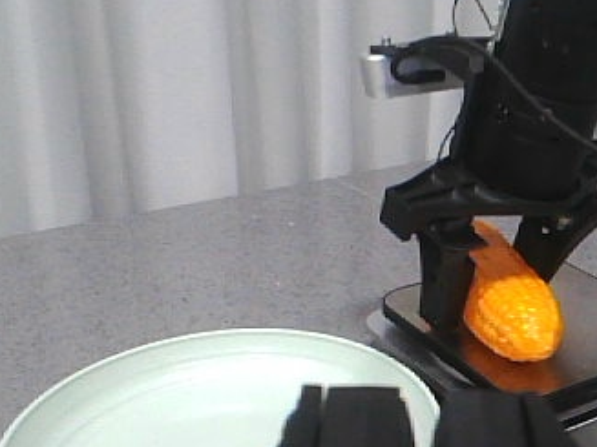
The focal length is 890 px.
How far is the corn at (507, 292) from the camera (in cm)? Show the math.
Actual span ≈ 4.6 cm
Edge pixels: (469, 327), (533, 270)
Span in the image = √((533 − 469)² + (327 − 270)²) = 86 px
Distance = focal length × actual span ÷ span in the image = 890 × 4.6 ÷ 86 = 47.6 cm
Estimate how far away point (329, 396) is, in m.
0.111
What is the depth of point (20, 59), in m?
0.677
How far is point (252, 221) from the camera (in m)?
0.757
